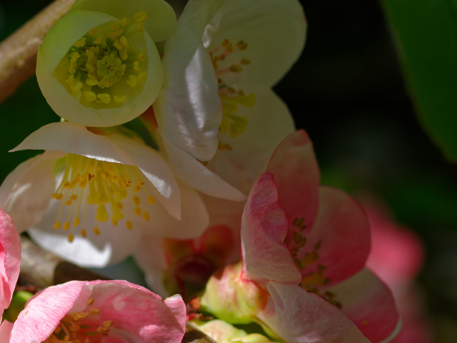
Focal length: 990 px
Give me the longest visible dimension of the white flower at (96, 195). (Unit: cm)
4.0 centimeters

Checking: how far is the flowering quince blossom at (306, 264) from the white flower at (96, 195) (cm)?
4.4 centimeters

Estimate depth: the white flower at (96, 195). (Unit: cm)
19.9 centimeters

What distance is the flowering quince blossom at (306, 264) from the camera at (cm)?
19.4 centimeters

